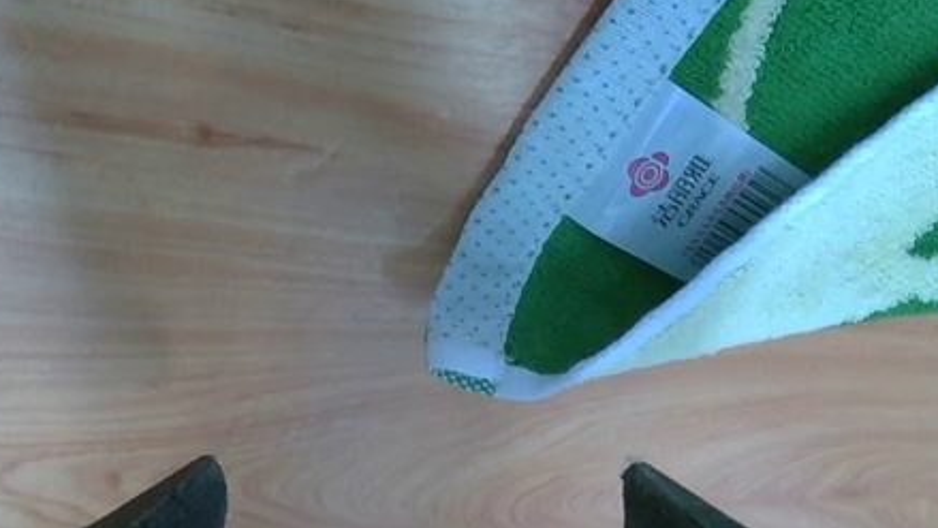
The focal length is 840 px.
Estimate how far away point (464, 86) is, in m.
0.14
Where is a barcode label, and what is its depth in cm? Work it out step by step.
Pixel: (761, 189)
Edge pixels: (697, 244), (776, 176)
Size in pixels = sqrt((776 - 697)^2 + (244 - 176)^2) = 104 px
Physical size ≈ 2.0 cm
Depth = focal length * physical size / size in pixels = 840 * 2.0 / 104 = 16.2 cm
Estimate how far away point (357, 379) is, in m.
0.18
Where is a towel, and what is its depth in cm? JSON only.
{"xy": [823, 118], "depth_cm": 15.8}
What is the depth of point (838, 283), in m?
0.17
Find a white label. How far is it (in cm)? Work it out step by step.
Pixel: (691, 182)
Edge pixels: (645, 259), (735, 127)
Size in pixels = sqrt((735 - 645)^2 + (259 - 127)^2) = 160 px
Physical size ≈ 3.0 cm
Depth = focal length * physical size / size in pixels = 840 * 3.0 / 160 = 15.8 cm
